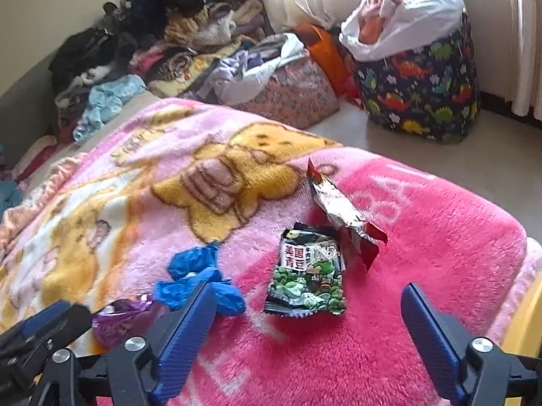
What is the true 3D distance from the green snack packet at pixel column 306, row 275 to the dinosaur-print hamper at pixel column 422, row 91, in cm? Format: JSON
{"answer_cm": 93.9}
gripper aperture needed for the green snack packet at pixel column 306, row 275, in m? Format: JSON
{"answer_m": 0.044}
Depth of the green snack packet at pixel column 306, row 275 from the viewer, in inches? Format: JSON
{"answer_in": 7.5}
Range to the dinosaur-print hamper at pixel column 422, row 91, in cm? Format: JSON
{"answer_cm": 89.3}
